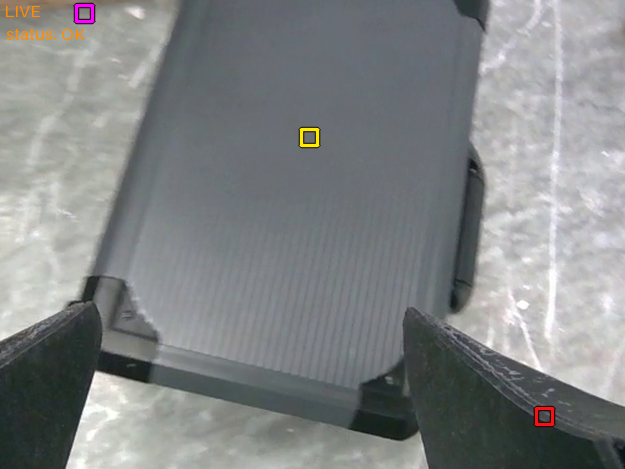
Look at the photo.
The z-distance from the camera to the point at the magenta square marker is 0.424 metres.
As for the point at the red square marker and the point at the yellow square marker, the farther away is the point at the yellow square marker.
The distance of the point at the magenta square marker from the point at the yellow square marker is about 0.240 metres.
